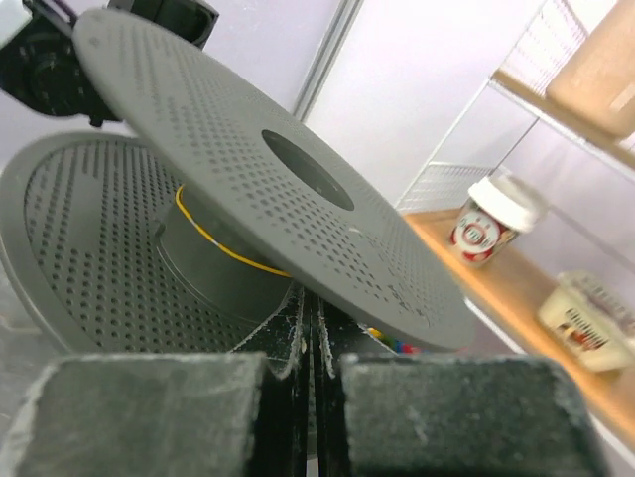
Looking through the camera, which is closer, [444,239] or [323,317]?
[323,317]

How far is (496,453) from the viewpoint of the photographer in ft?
0.095

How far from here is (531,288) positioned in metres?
0.431

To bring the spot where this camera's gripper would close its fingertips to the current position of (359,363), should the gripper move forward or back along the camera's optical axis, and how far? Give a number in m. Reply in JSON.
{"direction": "back", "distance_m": 0.116}

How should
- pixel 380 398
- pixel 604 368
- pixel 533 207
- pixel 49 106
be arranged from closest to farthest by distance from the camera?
pixel 380 398 → pixel 49 106 → pixel 604 368 → pixel 533 207

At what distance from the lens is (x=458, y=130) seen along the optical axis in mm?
659

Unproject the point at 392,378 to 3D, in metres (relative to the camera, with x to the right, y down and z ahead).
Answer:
(0.006, 0.012, 0.033)

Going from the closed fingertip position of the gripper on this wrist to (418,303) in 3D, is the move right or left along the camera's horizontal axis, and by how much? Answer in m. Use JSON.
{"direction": "right", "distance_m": 0.038}

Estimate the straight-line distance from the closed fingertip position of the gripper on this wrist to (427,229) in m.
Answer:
0.308

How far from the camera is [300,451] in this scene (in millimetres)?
67

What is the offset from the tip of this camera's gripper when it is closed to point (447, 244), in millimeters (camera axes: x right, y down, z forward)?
(143, -12, 265)

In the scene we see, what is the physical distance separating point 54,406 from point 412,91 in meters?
0.760

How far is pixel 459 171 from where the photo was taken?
451mm

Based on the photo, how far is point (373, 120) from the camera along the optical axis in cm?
77.1

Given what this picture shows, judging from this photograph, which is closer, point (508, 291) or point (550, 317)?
point (550, 317)

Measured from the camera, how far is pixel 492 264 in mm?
434

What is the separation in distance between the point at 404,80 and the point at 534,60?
37.9 centimetres

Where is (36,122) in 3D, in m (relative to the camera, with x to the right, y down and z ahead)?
(-0.434, -0.180, 0.595)

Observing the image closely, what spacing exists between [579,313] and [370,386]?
39.5 centimetres

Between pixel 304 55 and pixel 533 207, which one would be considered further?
pixel 304 55

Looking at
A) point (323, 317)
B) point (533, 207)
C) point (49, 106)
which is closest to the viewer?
point (323, 317)

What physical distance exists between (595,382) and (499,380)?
0.399 m

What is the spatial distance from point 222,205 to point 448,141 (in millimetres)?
655

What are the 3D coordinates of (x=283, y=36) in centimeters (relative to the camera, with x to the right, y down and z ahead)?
(-6.3, -38.9, 74.1)

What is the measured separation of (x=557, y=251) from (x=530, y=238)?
0.041 meters

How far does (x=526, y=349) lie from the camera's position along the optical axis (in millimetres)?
342

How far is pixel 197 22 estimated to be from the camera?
11.83 inches
